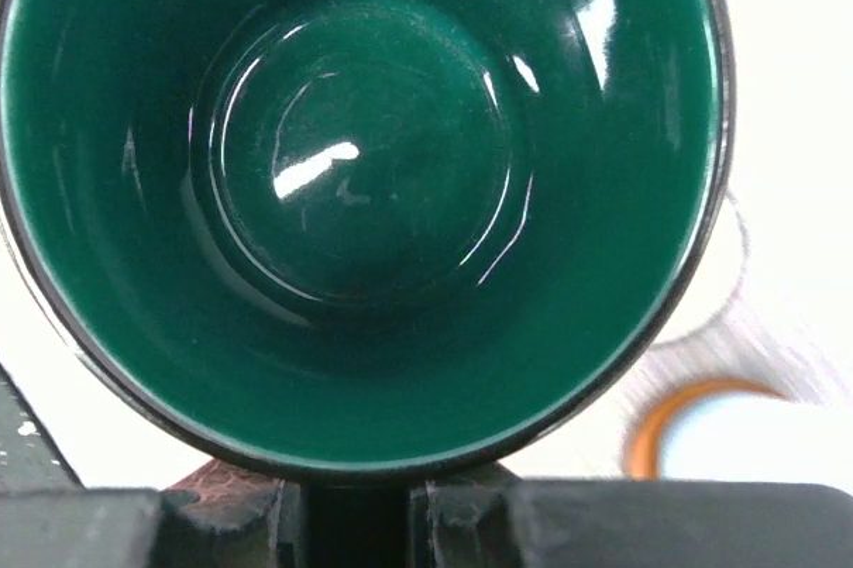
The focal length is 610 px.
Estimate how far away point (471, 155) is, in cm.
13.3
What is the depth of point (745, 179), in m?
0.362
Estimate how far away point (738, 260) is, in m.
0.363
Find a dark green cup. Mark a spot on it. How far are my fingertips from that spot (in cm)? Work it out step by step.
Where the fingertips would meet: pixel (359, 383), depth ≈ 14.9 cm
Dark green cup: pixel (356, 171), depth ≈ 13.5 cm
Forward = object depth − fingertip depth = 13.5 − 14.9 = -1.4 cm
Right of the fingertips ≈ -0.1 cm
Down from the fingertips ≈ -4.9 cm
Total distance = √(forward² + right² + down²) = √((-1.4)² + (-0.1)² + (-4.9)²) = 5.1 cm
